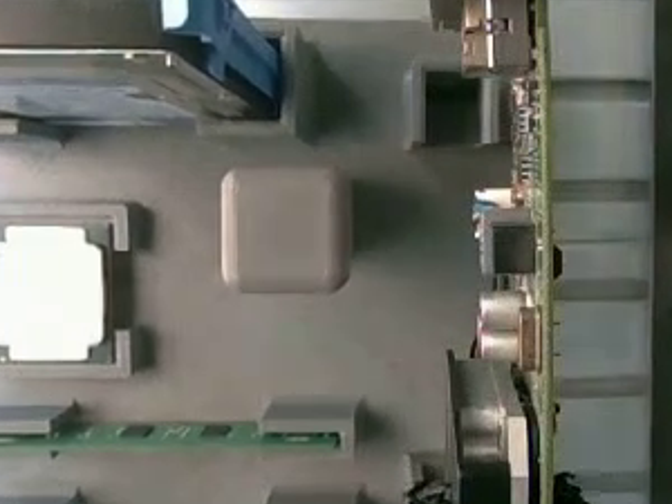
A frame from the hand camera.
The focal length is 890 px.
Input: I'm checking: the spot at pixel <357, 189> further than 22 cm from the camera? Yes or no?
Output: yes
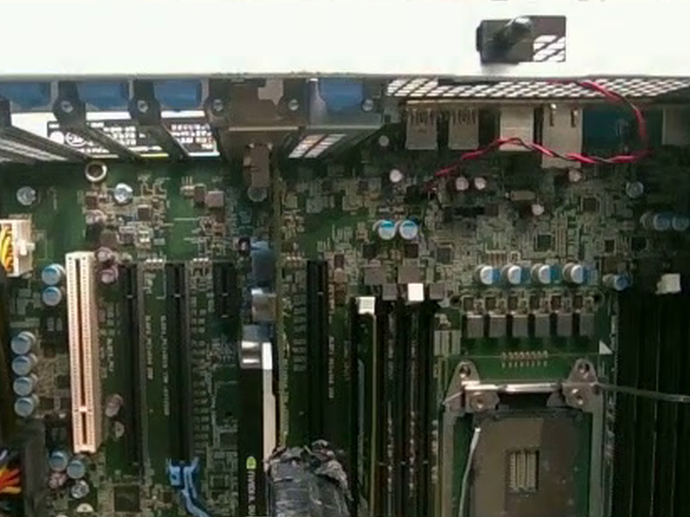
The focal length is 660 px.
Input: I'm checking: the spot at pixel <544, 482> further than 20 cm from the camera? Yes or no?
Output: yes
